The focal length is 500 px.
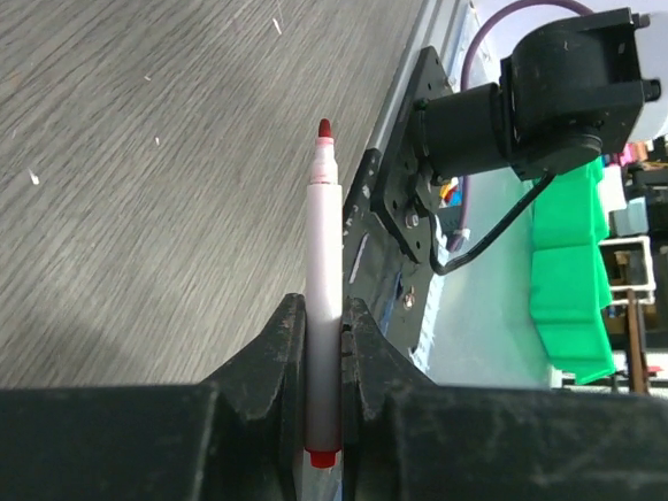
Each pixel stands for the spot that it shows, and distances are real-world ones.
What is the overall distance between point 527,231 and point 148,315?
604 millimetres

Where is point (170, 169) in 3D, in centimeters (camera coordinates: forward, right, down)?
(18.8, -6.2, -3.1)

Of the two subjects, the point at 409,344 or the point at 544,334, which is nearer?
the point at 409,344

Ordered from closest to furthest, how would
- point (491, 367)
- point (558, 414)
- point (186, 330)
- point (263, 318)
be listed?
point (558, 414) < point (186, 330) < point (263, 318) < point (491, 367)

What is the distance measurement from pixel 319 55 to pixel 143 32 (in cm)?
12.7

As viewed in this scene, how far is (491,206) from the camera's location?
1.782ft

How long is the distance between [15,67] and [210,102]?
79mm

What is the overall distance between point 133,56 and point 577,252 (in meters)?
0.607

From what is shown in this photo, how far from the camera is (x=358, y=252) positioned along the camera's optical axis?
0.974 ft

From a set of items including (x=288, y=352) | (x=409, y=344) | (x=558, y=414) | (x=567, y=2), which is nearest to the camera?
(x=558, y=414)

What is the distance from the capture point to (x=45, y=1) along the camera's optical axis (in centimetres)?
15.3

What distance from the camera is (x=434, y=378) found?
1.197 ft

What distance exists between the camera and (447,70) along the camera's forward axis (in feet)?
1.616

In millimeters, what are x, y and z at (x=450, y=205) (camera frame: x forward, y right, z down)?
(442, 103, -40)

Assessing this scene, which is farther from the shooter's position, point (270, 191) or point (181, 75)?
point (270, 191)

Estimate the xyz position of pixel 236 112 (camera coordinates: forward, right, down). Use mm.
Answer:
(223, -44, -62)

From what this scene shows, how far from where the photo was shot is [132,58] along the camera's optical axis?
0.179 metres

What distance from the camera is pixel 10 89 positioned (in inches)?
5.57

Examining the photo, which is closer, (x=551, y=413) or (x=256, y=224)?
(x=551, y=413)

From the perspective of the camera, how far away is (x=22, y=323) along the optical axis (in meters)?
0.137

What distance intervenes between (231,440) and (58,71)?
0.159m

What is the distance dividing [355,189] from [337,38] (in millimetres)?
96

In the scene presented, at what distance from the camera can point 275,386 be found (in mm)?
79
